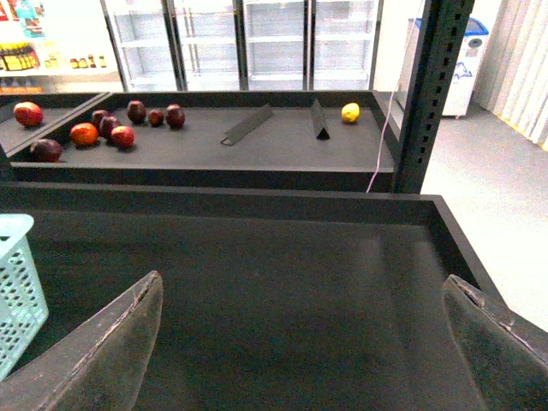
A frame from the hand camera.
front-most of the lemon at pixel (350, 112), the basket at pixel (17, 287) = The basket
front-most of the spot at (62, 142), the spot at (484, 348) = The spot at (484, 348)
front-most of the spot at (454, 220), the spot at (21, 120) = The spot at (454, 220)
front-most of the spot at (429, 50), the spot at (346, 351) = The spot at (346, 351)
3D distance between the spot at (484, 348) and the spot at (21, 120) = 1733 mm
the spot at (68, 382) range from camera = 61 mm
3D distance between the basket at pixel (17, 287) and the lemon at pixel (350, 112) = 1150 mm
